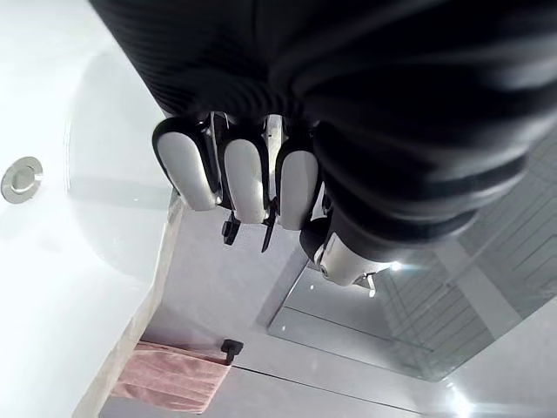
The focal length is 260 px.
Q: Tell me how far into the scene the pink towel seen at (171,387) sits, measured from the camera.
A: 860 mm
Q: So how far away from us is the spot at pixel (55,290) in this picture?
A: 350 mm
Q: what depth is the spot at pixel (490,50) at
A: 40 mm
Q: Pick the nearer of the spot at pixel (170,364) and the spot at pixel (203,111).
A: the spot at pixel (203,111)
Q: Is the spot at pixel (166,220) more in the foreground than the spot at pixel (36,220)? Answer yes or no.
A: no
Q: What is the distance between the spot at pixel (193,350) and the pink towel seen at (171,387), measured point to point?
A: 149 mm
